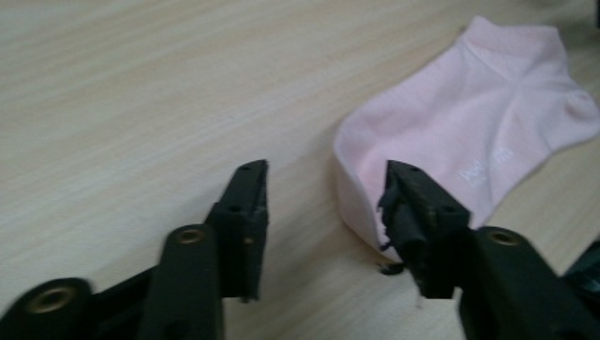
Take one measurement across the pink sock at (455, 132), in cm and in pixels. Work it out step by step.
Actual size ≈ 7.5 cm
Endpoints: (413, 77), (505, 196)
Apparent size = √((505 - 413)² + (196 - 77)²) = 150 px
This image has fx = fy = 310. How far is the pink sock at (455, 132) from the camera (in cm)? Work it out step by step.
Distance from the camera = focal length · actual size / apparent size = 310 · 7.5 / 150 = 15.5 cm
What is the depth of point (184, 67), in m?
0.151
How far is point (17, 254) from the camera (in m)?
0.108
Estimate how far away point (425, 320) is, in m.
0.120
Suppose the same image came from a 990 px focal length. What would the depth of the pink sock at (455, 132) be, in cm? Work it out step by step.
Distance from the camera = focal length · actual size / apparent size = 990 · 7.5 / 150 = 49.5 cm
